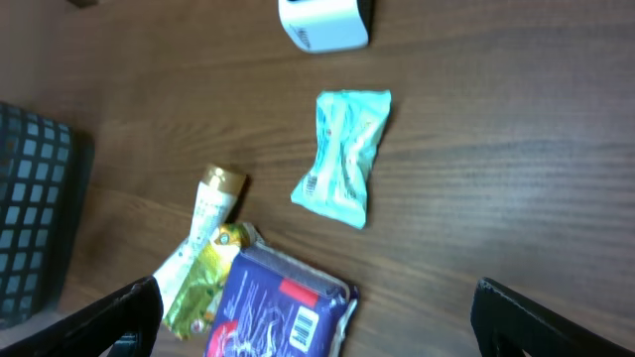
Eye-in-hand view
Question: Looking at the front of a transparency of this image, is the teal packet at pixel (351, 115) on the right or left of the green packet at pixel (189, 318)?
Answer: right

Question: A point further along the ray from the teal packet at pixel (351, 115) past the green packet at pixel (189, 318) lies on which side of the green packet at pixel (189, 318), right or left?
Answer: left

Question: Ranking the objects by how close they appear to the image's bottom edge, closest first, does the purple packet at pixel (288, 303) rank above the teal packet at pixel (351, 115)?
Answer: yes

